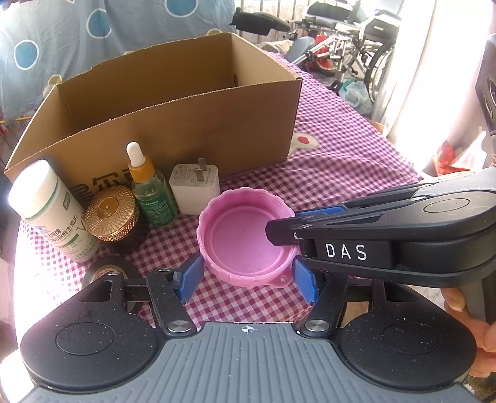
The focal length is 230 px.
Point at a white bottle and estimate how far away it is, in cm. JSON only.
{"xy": [53, 211], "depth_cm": 13.6}
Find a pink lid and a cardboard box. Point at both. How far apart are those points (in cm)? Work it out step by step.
Pink lid: at (245, 237), depth ≈ 15.9 cm
Cardboard box: at (174, 124), depth ≈ 17.6 cm
Difference in the image plane ≈ 10.6 cm
Depth difference = 17.6 − 15.9 = 1.7 cm
Straight-line distance = √(difference in the image plane² + depth difference²) = √(10.6² + 1.7²) = 10.7 cm
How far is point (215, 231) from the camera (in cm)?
15.9
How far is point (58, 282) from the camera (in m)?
0.17
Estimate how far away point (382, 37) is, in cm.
83.6
